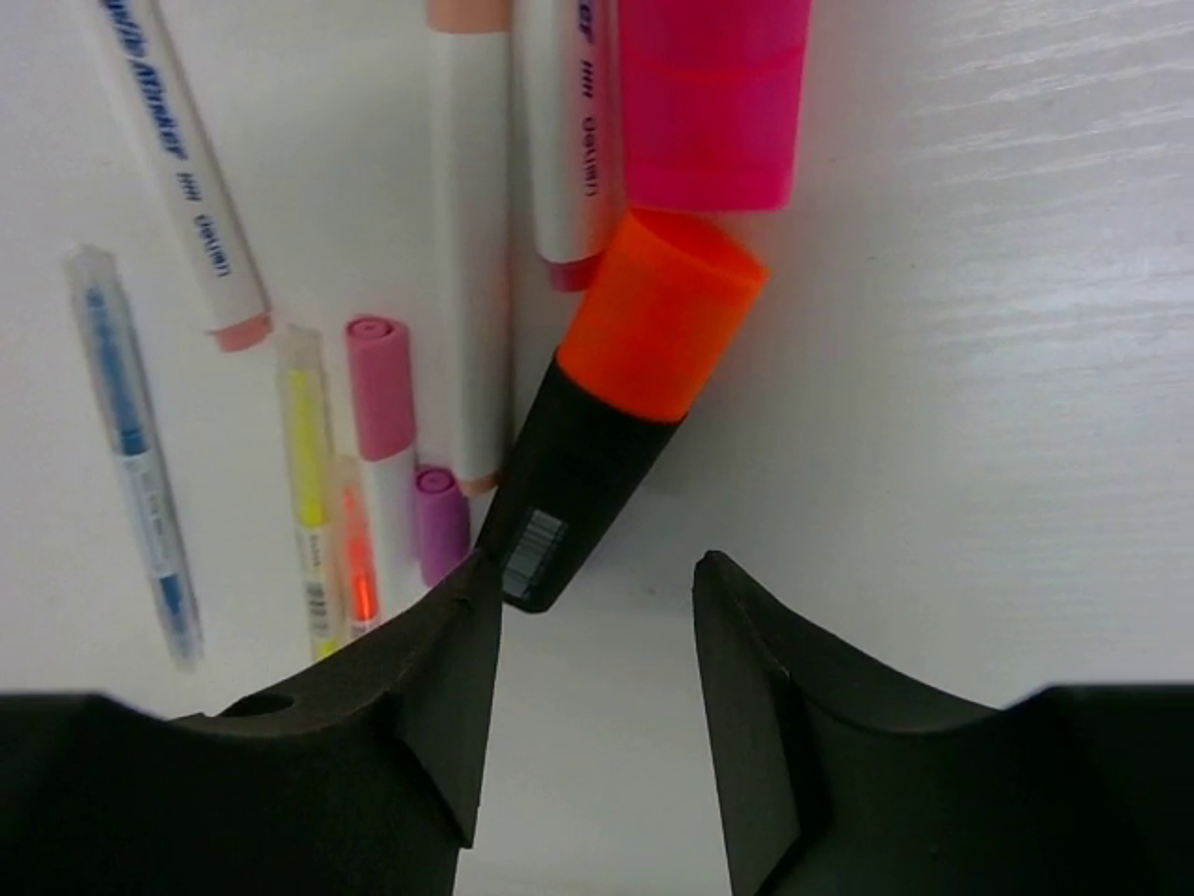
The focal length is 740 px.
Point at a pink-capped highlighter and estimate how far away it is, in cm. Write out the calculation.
Position in the image: (711, 66)
Edge pixels: (624, 105), (797, 105)
Apparent size = 797 - 624 = 173 px
True size ~ 2.5 cm
Distance = focal length * true size / apparent size = 740 * 2.5 / 173 = 10.7 cm
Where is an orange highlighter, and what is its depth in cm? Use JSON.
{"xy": [674, 290], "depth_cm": 11.7}
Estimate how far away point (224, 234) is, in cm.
14.6
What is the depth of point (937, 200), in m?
0.114
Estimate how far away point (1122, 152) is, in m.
0.105
